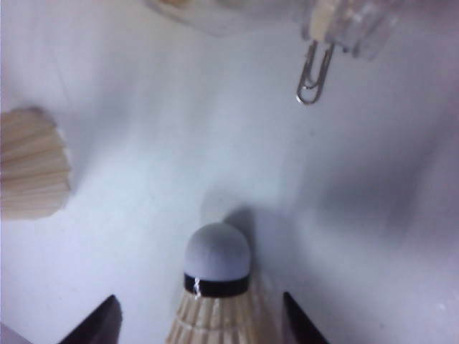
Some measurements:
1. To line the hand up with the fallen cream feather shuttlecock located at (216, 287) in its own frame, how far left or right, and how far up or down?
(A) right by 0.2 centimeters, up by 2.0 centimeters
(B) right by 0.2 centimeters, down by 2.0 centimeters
B
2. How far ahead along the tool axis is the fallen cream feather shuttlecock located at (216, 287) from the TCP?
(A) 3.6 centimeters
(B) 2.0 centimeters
B
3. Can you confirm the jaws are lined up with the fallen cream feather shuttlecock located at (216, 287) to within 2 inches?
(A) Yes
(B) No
A
